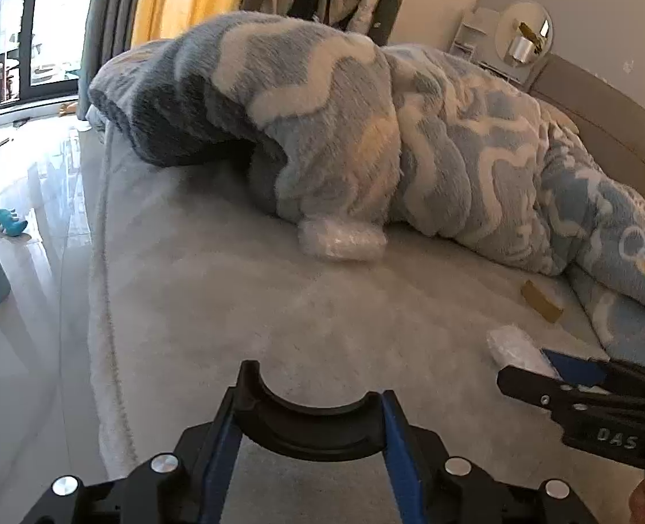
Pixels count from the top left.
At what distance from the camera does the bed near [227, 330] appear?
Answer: 17.2 centimetres
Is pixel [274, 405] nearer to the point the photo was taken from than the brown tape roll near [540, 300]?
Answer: yep
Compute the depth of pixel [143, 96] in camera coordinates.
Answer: 20.4 centimetres
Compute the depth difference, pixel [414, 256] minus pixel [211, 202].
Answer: 4.3 centimetres
